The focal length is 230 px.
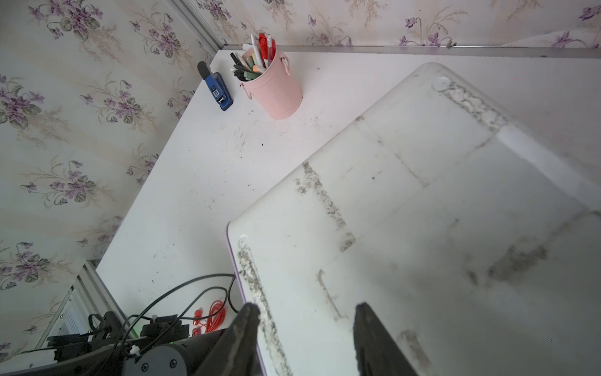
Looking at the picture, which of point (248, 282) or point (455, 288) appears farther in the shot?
point (248, 282)

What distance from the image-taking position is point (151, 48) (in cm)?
64.3

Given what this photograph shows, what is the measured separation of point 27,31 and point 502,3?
87.2 centimetres

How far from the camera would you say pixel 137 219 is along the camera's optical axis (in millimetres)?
629

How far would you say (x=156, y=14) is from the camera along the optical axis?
24.68 inches

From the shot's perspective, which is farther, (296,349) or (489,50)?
(489,50)

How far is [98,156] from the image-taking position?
62.1 centimetres

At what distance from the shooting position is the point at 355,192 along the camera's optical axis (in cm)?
14.4

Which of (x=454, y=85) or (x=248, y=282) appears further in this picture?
(x=248, y=282)

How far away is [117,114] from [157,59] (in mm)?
185

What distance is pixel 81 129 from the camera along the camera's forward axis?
1.897ft

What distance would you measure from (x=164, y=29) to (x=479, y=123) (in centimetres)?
81.5

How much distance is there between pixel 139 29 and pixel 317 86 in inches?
20.26

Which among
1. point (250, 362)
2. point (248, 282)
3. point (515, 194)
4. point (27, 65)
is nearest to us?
point (250, 362)

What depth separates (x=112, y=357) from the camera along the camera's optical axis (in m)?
0.246

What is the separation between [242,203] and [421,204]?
0.408 meters

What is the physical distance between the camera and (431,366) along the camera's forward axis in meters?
0.104

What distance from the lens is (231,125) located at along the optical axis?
58.5cm

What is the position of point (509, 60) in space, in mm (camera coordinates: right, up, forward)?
(322, 183, 352)

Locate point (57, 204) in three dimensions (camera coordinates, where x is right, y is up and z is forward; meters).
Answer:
(-0.612, -0.039, 0.585)

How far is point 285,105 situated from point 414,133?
0.384 m

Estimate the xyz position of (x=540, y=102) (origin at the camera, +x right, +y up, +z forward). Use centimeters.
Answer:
(33.2, 11.0, 31.7)

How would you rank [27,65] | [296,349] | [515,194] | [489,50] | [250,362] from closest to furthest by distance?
[250,362] → [515,194] → [296,349] → [489,50] → [27,65]
